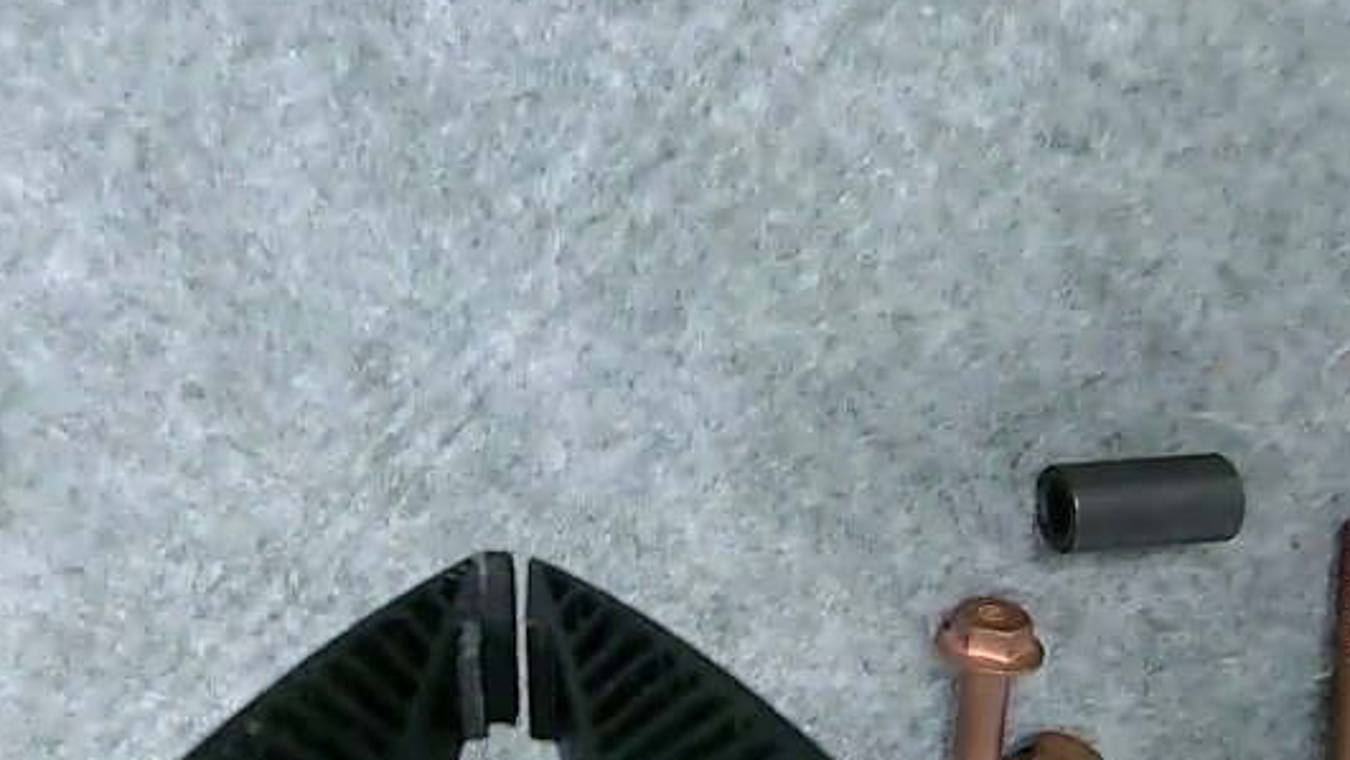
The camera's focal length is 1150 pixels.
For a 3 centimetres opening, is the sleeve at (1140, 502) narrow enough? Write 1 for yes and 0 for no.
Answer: 1
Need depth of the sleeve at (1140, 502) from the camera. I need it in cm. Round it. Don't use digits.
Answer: twenty-one centimetres
